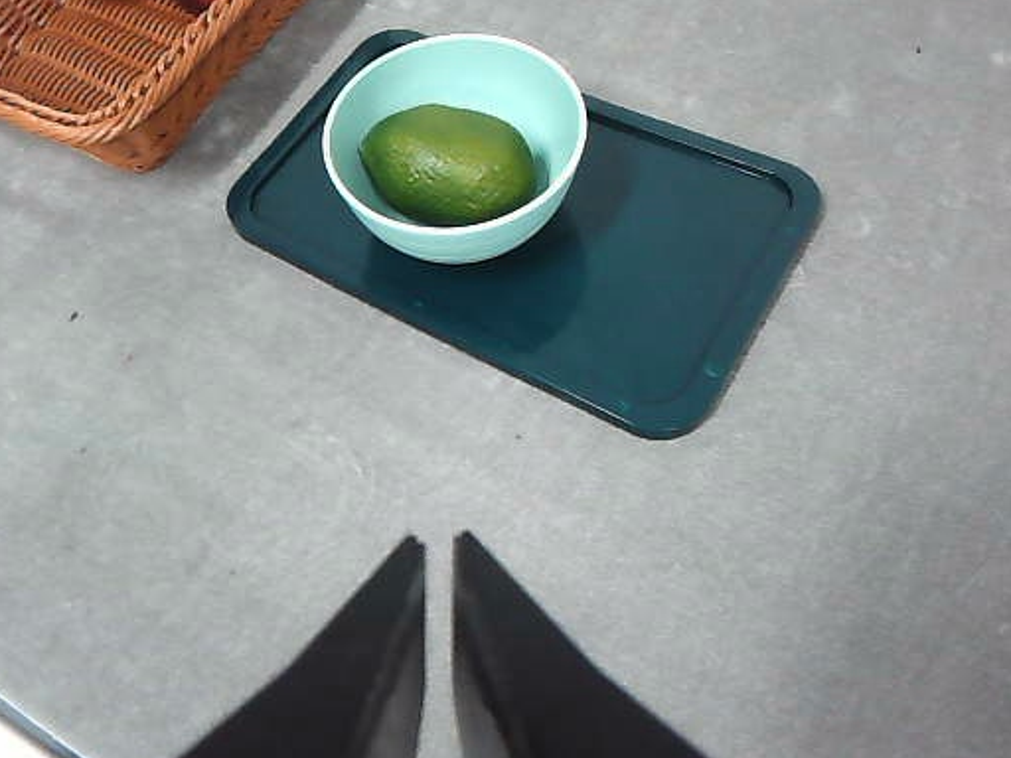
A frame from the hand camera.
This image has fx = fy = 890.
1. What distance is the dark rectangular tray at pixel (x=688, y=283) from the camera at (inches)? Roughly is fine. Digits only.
16
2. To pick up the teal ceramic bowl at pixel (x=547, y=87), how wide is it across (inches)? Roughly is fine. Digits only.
5
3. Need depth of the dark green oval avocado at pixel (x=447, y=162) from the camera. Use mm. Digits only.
404
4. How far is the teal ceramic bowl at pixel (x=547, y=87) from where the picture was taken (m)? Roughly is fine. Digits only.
0.42
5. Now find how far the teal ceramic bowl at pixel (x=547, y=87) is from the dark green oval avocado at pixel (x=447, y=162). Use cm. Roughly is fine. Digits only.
6
